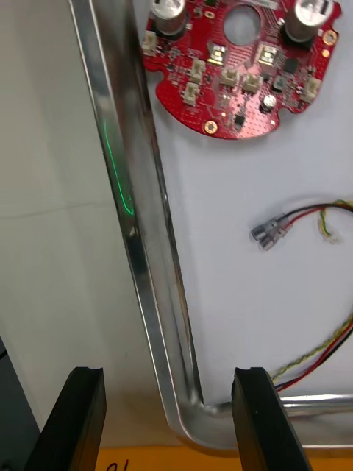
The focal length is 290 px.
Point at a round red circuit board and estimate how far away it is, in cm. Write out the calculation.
Position in the image: (242, 65)
Opposite edges: (147, 70), (326, 70)
Apparent size = 326 - 147 = 179 px
Actual size ≈ 8.7 cm
Distance from the camera = focal length × actual size / apparent size = 290 × 8.7 / 179 = 14.1 cm
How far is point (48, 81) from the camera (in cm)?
16.5
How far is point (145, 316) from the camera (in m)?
0.173
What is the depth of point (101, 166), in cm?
17.8
